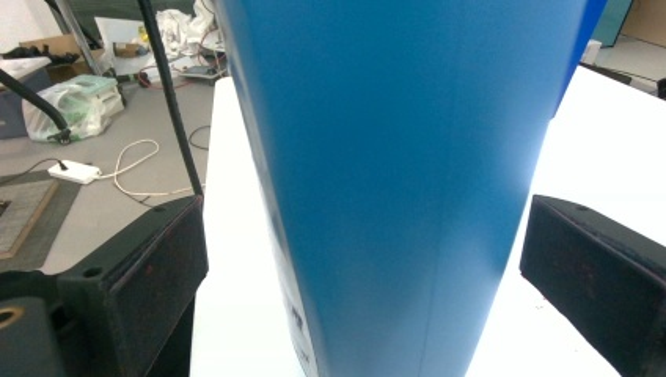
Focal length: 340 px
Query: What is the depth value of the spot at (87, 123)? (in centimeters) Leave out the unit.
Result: 258.4
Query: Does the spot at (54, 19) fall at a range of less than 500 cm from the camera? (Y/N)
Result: Y
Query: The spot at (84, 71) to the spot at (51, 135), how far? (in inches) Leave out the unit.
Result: 50.8
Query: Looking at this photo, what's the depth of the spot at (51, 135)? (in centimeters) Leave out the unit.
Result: 247.0
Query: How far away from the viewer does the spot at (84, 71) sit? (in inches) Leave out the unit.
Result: 133.6
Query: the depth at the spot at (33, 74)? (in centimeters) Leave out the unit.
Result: 274.6
